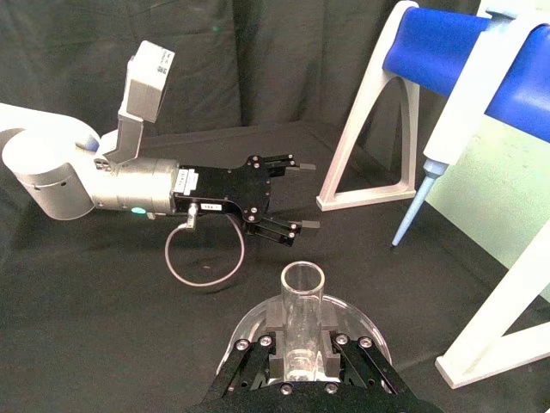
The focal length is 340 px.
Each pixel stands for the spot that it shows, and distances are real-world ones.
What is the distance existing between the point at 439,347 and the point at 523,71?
0.260 meters

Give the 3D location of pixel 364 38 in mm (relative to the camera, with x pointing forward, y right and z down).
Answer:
(704, 189, -354)

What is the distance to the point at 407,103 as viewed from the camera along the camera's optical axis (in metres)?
0.447

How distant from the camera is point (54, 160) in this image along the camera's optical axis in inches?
11.93

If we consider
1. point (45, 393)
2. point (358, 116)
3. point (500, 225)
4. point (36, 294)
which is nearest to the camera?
point (45, 393)

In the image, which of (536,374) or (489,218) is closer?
(536,374)

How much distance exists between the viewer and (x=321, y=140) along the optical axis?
2.363 ft

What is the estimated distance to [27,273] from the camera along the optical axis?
1.296ft

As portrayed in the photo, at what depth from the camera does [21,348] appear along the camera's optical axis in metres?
0.319

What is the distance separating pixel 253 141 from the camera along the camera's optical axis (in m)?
0.711

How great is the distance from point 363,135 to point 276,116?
0.728 ft

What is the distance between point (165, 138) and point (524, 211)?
0.752 metres

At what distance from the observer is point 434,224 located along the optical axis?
1.618ft

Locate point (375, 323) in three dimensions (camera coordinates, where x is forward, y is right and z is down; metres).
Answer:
(0.363, 0.109, 0.126)

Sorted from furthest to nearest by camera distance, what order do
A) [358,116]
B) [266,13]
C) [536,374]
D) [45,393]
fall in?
[266,13] > [358,116] > [536,374] > [45,393]

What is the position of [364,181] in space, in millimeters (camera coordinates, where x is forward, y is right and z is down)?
(587, 157, -44)

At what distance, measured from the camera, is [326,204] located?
509 mm

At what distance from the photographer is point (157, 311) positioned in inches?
14.03

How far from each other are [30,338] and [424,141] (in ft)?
2.560

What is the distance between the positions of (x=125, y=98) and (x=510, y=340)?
0.406 metres

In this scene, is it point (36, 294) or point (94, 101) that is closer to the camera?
point (36, 294)

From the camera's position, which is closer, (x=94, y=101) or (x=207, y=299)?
(x=207, y=299)

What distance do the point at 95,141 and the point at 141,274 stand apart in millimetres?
158
